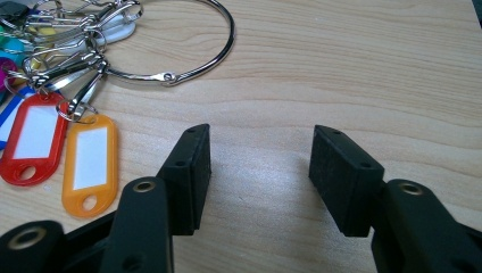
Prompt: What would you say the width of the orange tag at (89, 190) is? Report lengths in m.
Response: The estimated width of the orange tag at (89, 190) is 0.022 m.

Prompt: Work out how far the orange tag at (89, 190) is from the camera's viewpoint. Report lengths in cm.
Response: Measured from the camera, the orange tag at (89, 190) is 10.2 cm away.

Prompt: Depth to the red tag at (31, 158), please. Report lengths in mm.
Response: In this image, the depth of the red tag at (31, 158) is roughly 109 mm.

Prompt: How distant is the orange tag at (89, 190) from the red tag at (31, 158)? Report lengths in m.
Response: From the red tag at (31, 158) to the orange tag at (89, 190) it is 0.034 m.

